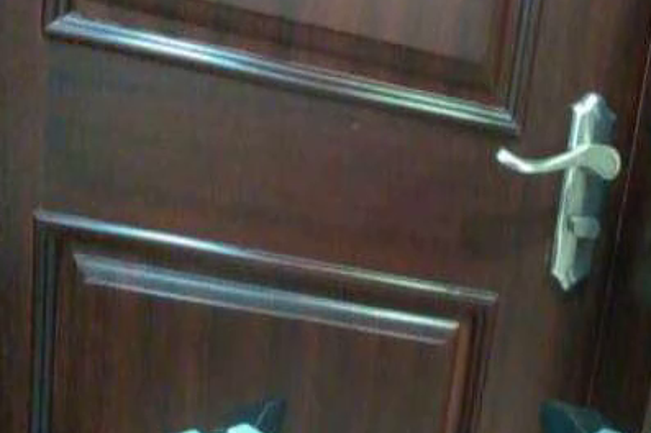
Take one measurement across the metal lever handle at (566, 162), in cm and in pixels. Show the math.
Actual size ≈ 11.7 cm
Edge pixels: (499, 162), (620, 162)
Size in pixels = 620 − 499 = 121 px
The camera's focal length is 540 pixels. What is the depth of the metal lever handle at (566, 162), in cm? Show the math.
Distance from the camera = focal length × actual size / size in pixels = 540 × 11.7 / 121 = 52.2 cm
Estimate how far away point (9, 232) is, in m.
0.512
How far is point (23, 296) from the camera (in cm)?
52.2
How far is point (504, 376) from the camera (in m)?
0.575
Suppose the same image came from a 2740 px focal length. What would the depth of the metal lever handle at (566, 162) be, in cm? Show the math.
Distance from the camera = focal length × actual size / size in pixels = 2740 × 11.7 / 121 = 264.9 cm
